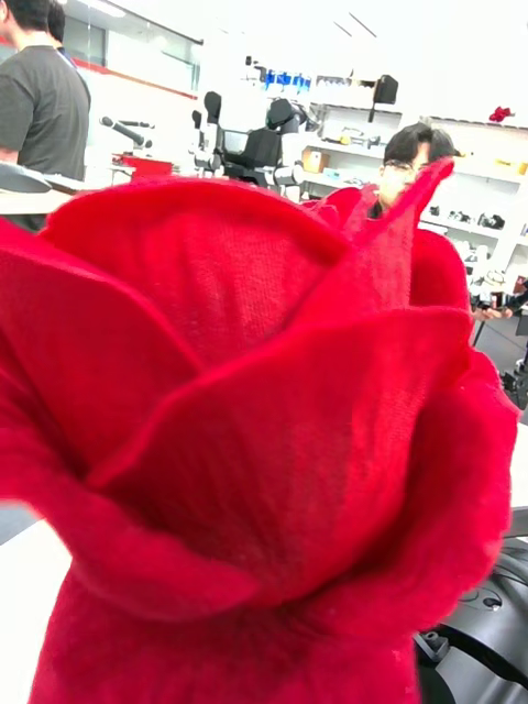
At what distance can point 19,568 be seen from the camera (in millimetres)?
468

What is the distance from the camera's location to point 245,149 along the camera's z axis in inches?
79.31

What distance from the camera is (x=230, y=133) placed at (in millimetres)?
2005

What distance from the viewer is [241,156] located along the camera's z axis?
2036 millimetres

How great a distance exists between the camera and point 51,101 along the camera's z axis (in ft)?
7.63

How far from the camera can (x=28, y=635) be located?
409mm

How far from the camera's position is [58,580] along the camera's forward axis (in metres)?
0.46

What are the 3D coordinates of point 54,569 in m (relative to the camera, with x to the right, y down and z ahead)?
(-0.230, 0.241, 0.474)

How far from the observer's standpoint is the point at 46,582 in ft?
1.50

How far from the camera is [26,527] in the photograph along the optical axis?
51.3cm
